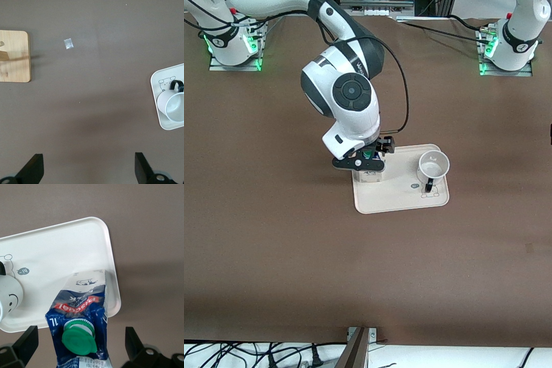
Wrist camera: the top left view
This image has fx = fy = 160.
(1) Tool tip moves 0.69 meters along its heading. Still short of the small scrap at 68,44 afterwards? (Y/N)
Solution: N
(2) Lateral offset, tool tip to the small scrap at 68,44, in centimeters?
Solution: left: 9
